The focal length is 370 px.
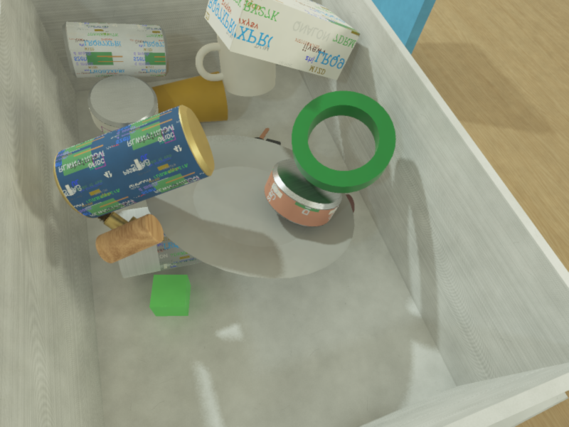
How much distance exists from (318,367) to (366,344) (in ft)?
0.220

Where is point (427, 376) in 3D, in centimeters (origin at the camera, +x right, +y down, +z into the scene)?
(17.0, 19.4, 44.3)

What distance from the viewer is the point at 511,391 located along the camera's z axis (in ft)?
0.837

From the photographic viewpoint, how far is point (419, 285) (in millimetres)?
468

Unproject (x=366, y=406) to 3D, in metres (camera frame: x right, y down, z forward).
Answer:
(0.092, 0.217, 0.420)

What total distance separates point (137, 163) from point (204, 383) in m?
0.257

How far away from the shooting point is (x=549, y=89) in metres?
1.895

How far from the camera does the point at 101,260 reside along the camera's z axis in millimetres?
473

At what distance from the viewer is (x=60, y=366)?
12.33 inches

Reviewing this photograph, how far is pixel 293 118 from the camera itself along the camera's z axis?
63.2 centimetres

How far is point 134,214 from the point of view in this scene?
0.410 metres

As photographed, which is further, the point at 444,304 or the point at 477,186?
the point at 444,304

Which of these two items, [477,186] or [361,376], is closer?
[477,186]

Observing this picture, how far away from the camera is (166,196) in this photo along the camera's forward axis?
39.1 centimetres

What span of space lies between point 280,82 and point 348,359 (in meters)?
0.477

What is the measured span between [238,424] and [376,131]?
1.139 ft

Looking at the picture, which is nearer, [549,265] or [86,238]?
[549,265]
